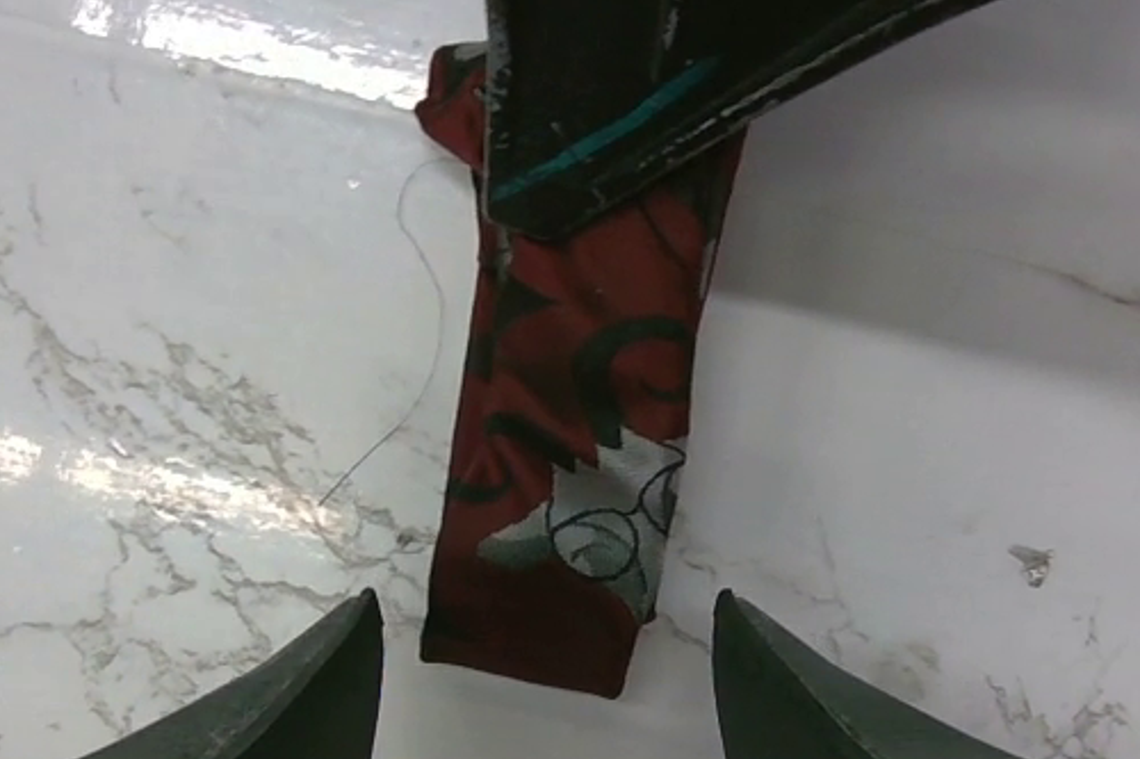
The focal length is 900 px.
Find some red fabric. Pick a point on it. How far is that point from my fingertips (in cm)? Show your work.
Where the fingertips would meet: pixel (545, 628), depth ≈ 14.9 cm
Red fabric: pixel (584, 324), depth ≈ 13.8 cm
Ahead = object depth − fingertip depth = 13.8 − 14.9 = -1.1 cm
Right of the fingertips ≈ 0.6 cm
Down from the fingertips ≈ -4.8 cm
Total distance = √(ahead² + right² + down²) = √((-1.1)² + 0.6² + (-4.8)²) = 5.0 cm
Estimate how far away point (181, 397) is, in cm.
16.1
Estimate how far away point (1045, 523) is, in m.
0.172
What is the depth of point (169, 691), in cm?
16.7
